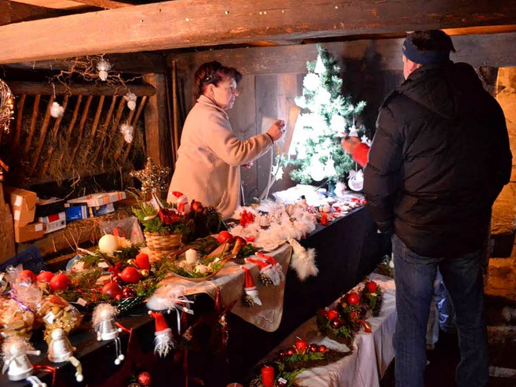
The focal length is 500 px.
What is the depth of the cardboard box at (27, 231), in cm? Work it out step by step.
Edge pixels: (14, 234), (44, 231)
True span: about 22.9 cm
Span in the image = sqrt((44 - 14)^2 + (234 - 231)^2) = 30 px
Depth = focal length * true span / span in the image = 500 * 22.9 / 30 = 381.7 cm
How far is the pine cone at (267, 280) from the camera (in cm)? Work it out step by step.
Edge pixels: (258, 276), (273, 285)
True span: about 7.7 cm
Span in the image = sqrt((273 - 258)^2 + (285 - 276)^2) = 17 px
Depth = focal length * true span / span in the image = 500 * 7.7 / 17 = 226.5 cm
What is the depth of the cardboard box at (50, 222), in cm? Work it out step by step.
Edge pixels: (38, 220), (65, 213)
True span: about 23.1 cm
Span in the image = sqrt((65 - 38)^2 + (220 - 213)^2) = 28 px
Depth = focal length * true span / span in the image = 500 * 23.1 / 28 = 412.5 cm
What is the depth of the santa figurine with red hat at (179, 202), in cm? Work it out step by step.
Edge pixels: (170, 192), (188, 212)
True span: about 13.1 cm
Span in the image = sqrt((188 - 170)^2 + (212 - 192)^2) = 27 px
Depth = focal length * true span / span in the image = 500 * 13.1 / 27 = 242.6 cm
